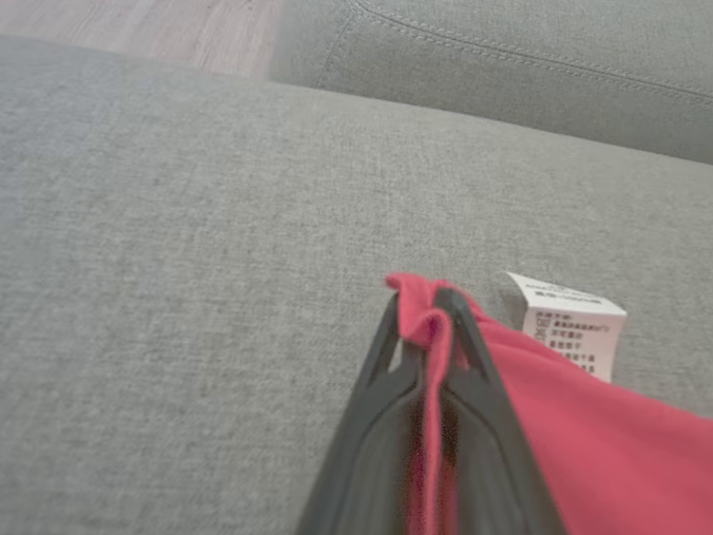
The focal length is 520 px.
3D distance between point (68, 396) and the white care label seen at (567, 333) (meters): 0.120
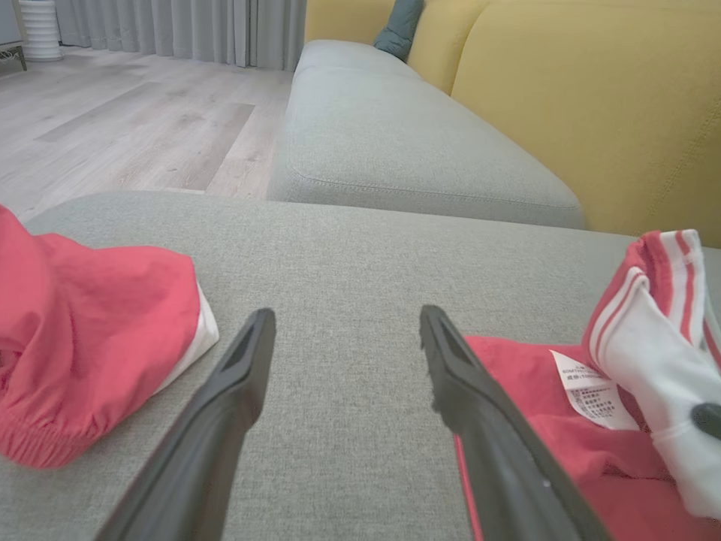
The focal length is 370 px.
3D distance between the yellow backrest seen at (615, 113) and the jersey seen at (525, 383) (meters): 0.695
